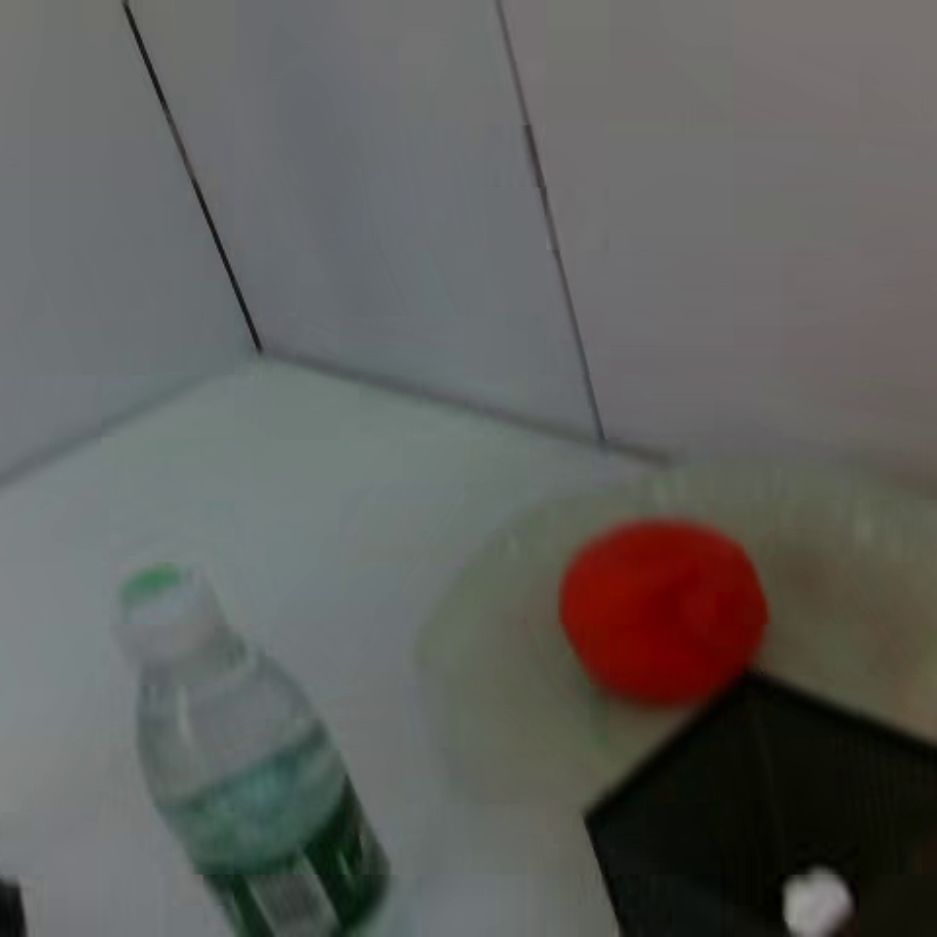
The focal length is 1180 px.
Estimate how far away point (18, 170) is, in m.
0.875
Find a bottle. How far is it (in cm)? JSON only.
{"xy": [244, 772], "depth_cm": 37.7}
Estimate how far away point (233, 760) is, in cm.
37.7
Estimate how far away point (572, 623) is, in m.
0.508
